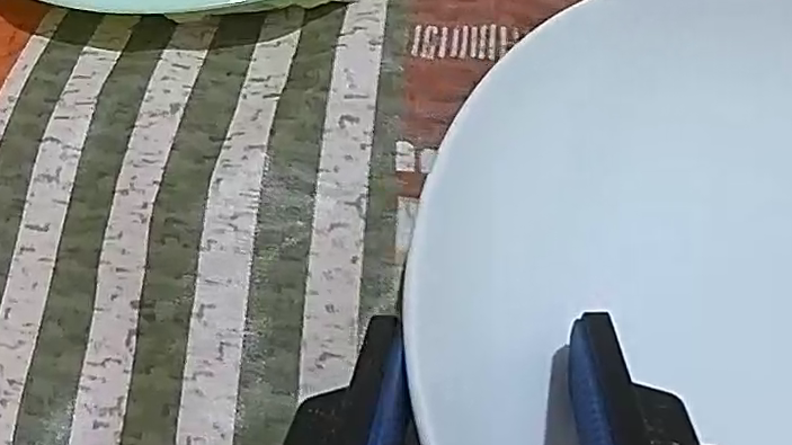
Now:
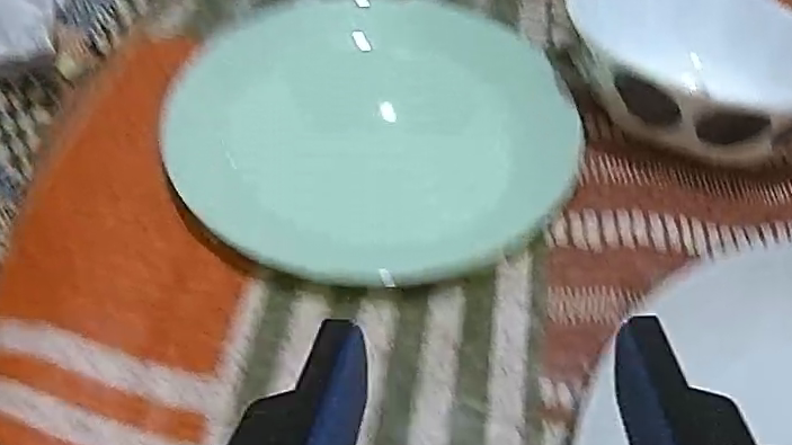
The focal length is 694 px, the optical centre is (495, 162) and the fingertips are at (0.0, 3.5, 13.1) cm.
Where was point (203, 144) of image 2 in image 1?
out of view
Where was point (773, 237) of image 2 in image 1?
out of view
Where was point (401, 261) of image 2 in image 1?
out of view
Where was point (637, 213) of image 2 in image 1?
out of view
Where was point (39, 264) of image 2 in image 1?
out of view
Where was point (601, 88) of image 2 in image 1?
out of view
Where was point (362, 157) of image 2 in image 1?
out of view
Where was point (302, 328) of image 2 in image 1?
[83, 82]
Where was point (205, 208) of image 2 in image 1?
out of view
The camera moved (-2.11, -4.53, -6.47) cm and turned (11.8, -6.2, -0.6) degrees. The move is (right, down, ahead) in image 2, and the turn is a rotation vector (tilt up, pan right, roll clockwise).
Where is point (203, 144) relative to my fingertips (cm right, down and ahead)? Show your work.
Match in image 1: out of view, so can't triangulate
Estimated depth ≈ 27.4 cm
Right of the camera ≈ -12.3 cm
Down from the camera ≈ -0.8 cm
Offset = (right, down, depth) - fingertips = (-12.3, -0.8, 27.4) - (0.0, 3.5, 13.1) = (-12.3, -4.3, 14.3) cm
Between the fingers? no
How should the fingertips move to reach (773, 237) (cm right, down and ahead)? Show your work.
Match in image 1: out of view, so can't triangulate
Estimated depth ≈ 27.4 cm
Right of the camera ≈ 11.7 cm
Down from the camera ≈ 3.1 cm
Offset = (right, down, depth) - fingertips = (11.7, 3.1, 27.4) - (0.0, 3.5, 13.1) = (11.7, -0.4, 14.3) cm
Between the fingers? no
